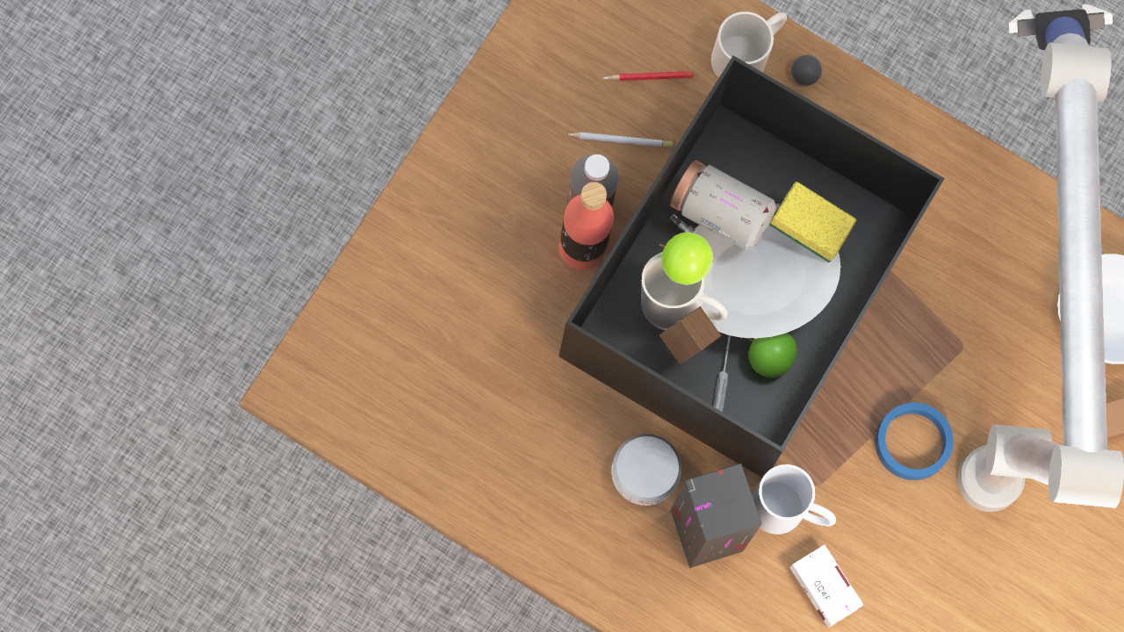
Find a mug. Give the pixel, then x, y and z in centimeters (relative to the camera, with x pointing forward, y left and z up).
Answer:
(673, 297), at (343.0, -13.8, 2.4)

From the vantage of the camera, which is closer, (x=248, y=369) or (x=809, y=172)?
(x=809, y=172)

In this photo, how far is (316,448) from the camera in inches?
134.29

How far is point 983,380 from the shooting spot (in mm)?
3477

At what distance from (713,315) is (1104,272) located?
0.517 m

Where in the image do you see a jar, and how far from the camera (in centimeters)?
(723,204), 338.9 centimeters

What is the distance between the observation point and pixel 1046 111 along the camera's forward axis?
4499 mm

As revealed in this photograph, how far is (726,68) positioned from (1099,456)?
2.508 ft

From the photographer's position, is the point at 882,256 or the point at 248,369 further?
the point at 248,369

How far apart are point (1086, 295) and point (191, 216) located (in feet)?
6.016

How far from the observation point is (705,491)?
3.224 m

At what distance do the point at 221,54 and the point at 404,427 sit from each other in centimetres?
122.2

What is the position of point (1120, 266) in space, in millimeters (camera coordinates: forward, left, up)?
(3497, -709, 63)

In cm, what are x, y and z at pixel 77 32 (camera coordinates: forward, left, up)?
(444.7, 78.2, 45.7)

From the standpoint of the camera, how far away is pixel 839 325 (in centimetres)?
348.2

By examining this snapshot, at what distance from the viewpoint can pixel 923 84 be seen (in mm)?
4499

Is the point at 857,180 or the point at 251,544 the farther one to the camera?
the point at 251,544

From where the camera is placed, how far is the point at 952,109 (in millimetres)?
4491

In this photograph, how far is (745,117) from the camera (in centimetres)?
353.9
